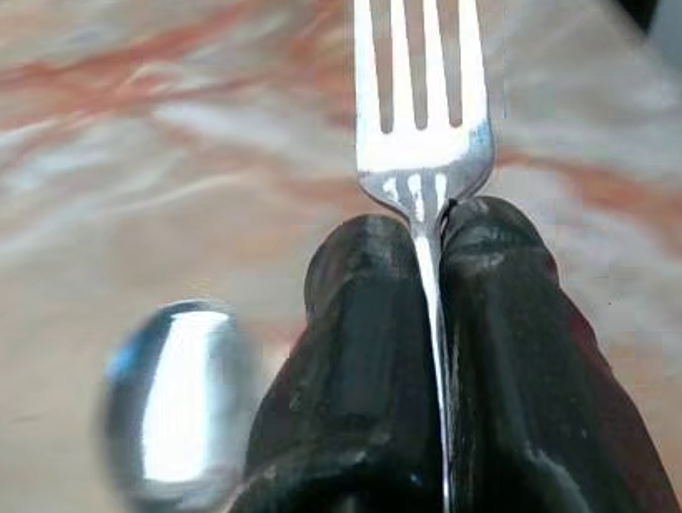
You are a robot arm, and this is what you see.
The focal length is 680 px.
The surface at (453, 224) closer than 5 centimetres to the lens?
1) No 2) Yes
1
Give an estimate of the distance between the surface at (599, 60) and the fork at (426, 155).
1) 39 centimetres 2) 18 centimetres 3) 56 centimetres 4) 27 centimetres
4
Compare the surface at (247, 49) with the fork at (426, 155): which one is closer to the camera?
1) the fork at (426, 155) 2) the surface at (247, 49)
1
